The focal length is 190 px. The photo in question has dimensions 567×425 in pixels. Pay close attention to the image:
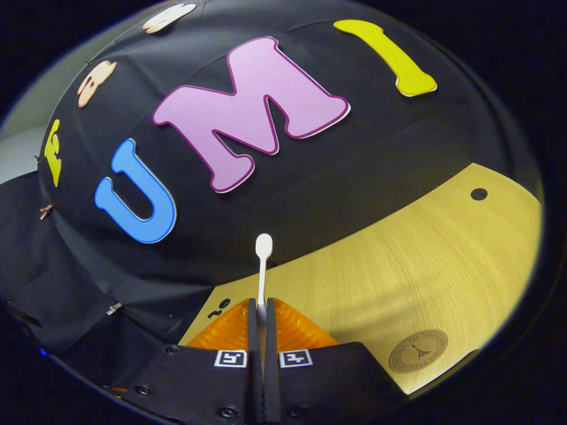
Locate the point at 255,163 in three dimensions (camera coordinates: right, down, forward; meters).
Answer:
(-0.060, -0.124, 0.408)

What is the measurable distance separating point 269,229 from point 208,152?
27.6 centimetres

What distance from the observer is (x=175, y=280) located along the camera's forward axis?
0.627m

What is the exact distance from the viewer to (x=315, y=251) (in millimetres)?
564

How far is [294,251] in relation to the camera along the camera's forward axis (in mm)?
567

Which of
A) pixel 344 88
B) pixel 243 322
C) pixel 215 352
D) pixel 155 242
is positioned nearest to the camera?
pixel 215 352

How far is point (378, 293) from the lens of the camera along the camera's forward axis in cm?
30.3

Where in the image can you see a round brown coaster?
[418,351]

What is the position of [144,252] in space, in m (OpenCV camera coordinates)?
(-0.507, 0.168, 0.550)

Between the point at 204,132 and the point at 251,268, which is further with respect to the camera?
the point at 251,268

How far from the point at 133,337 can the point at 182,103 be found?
3.582 ft

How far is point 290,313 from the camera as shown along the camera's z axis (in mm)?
108

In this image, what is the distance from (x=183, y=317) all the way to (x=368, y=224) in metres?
0.869

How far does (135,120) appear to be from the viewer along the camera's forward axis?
0.313 m

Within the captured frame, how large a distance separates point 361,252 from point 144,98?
69.0cm

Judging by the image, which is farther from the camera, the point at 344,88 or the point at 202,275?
the point at 202,275

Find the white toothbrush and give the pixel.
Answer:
[263,265]

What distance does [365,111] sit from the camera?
0.334m

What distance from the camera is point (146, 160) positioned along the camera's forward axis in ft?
1.246
